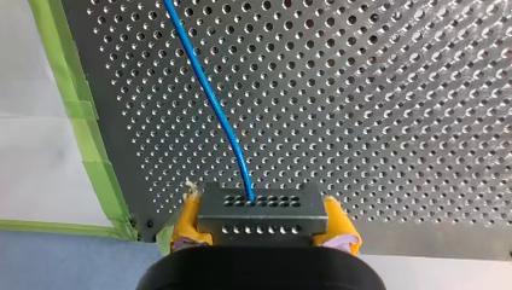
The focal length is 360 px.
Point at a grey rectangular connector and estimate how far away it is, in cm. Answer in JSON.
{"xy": [262, 220], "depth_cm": 12.3}
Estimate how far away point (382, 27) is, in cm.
34.5
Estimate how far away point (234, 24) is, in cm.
36.7
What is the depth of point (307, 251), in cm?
9.6
